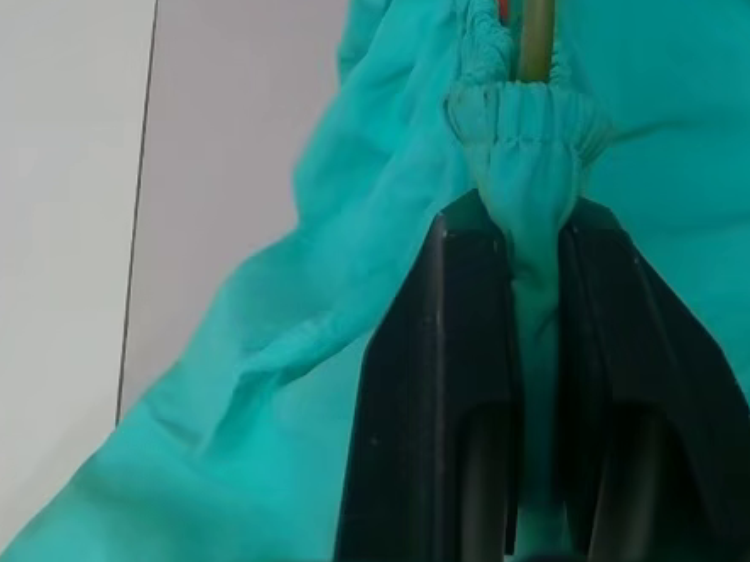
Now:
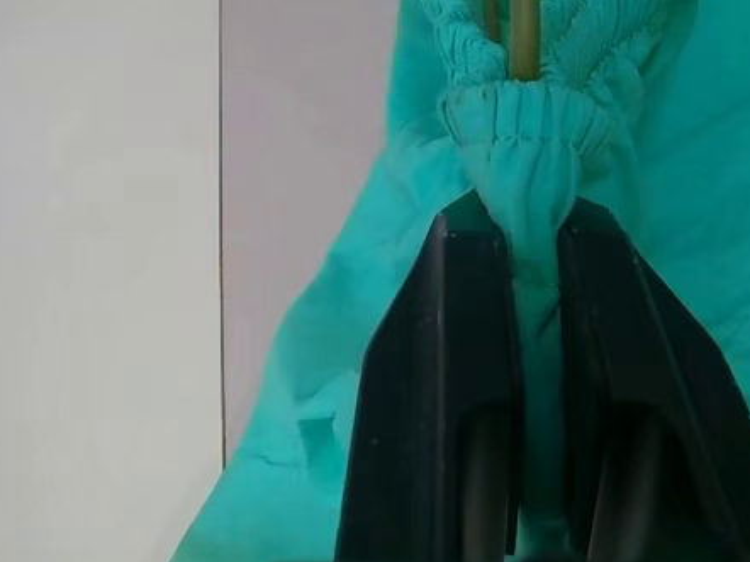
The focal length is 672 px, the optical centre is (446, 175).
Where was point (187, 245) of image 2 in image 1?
[94, 179]
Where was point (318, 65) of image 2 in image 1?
[245, 13]
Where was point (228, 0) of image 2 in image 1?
out of view
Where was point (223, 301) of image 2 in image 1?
[125, 236]
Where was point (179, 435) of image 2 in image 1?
[66, 365]
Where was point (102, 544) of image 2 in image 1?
out of view
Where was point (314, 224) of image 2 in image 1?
[225, 167]
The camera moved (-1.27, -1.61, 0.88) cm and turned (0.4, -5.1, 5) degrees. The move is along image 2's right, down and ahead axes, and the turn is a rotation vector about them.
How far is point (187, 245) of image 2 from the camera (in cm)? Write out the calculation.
In image 1: (94, 179)
Lens distortion: small
Without the rotation = (94, 179) rotated by (-0.4, 5.1, -5) degrees = (169, 210)
Disparity in y = 210 − 245 = -35 px
Pixels from centre = 210 − 175 = 35 px
Depth = (focal length × move down − pixels from centre × move ahead) / disparity = (672 × (-1.61) − 35 × 0.88) / (-35) = (-1081.92 − 30.8) / (-35) = -1112.72 / (-35) = 31.8 cm
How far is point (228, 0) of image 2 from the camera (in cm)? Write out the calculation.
In image 1: out of view, so can't triangulate
Depth by eye ≈ 37.3 cm
